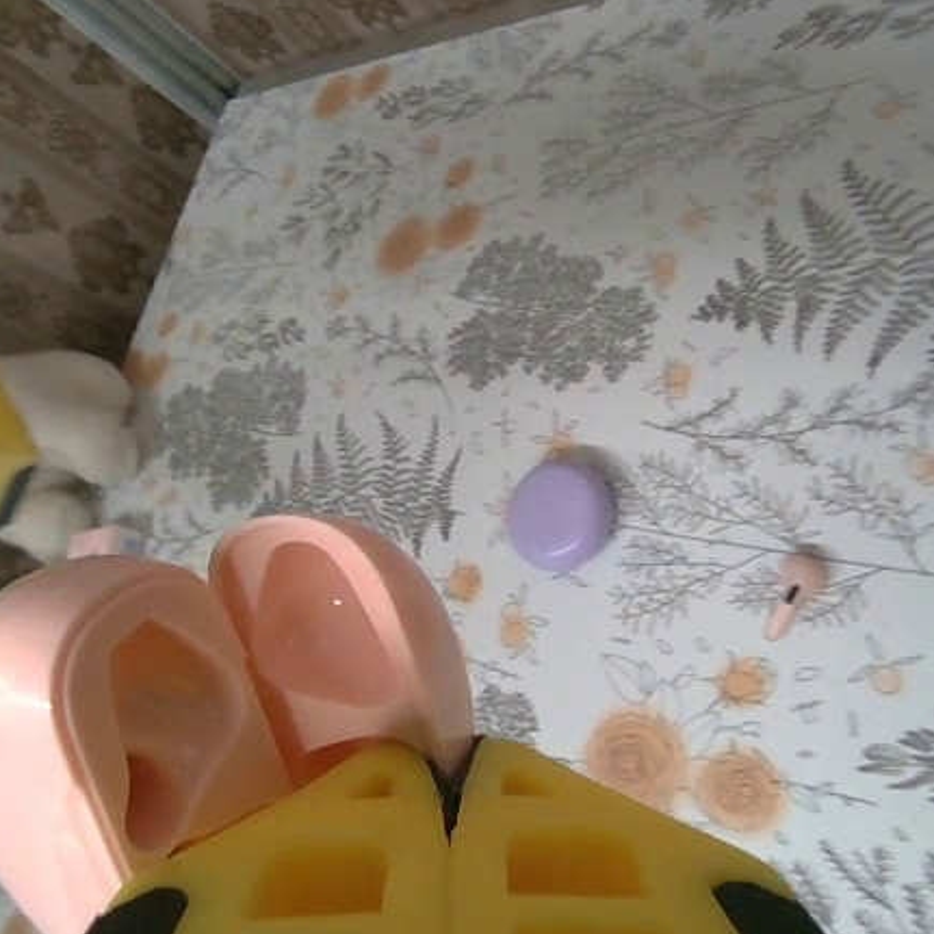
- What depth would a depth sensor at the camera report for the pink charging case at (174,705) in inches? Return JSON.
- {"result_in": 3.2}
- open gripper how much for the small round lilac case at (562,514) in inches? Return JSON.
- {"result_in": 1.9}
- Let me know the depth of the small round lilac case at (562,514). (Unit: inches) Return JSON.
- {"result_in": 14.3}
